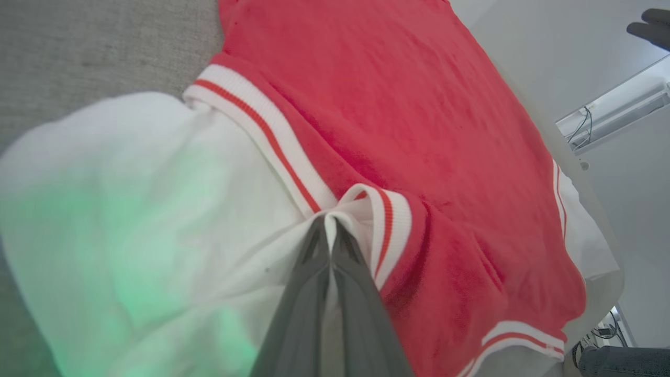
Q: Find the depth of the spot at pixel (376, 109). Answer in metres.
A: 0.142 m
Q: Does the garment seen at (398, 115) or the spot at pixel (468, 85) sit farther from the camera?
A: the spot at pixel (468, 85)
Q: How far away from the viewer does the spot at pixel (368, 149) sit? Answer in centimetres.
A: 12.1 cm
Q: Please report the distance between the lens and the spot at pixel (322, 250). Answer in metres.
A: 0.076 m
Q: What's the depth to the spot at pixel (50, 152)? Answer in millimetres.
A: 67 mm
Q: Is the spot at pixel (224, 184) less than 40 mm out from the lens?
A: no
